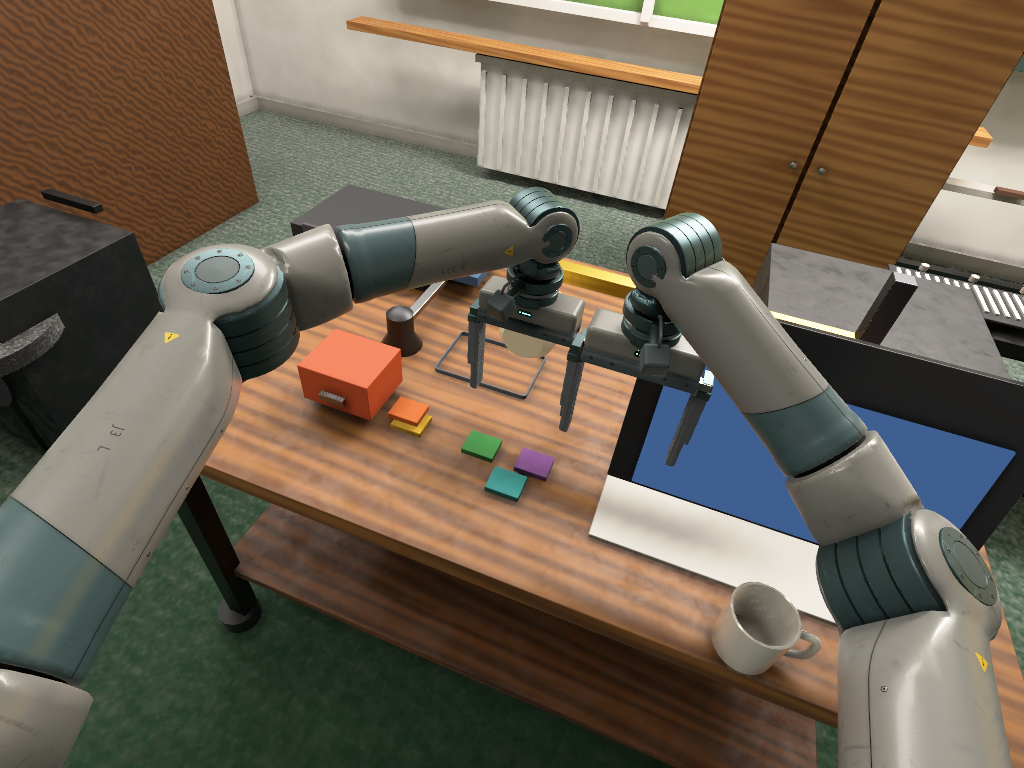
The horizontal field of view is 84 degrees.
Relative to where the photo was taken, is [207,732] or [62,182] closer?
[207,732]

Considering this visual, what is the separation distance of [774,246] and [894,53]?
107.2 centimetres

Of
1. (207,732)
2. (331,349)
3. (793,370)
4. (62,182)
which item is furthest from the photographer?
(62,182)

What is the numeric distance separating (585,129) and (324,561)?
2.894 meters

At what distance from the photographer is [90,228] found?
180.0 centimetres

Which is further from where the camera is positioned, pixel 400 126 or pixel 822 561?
pixel 400 126

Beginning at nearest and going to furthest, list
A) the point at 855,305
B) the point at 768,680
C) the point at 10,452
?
the point at 768,680 → the point at 855,305 → the point at 10,452

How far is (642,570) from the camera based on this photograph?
86.6 cm

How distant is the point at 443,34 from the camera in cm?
334.4

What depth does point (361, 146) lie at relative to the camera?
4.072 metres

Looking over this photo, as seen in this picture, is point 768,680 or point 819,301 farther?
point 819,301

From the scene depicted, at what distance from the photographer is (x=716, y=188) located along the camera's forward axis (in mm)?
2235

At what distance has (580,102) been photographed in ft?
10.837

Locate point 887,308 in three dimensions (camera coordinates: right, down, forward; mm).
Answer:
(529, -106, 801)

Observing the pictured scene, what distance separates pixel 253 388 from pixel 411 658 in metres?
0.869

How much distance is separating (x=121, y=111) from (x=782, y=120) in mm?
2658

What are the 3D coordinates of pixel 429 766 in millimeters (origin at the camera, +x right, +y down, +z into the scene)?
(-194, 900, 1336)

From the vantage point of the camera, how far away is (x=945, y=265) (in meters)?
3.430

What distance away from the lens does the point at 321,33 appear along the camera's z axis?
3.956 meters

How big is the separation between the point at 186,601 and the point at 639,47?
3.530 meters

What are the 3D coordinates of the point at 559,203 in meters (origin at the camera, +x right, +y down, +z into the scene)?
(0.052, -0.198, 0.623)

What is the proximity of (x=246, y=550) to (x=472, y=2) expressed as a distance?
3.481 meters

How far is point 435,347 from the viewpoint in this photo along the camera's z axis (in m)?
1.219
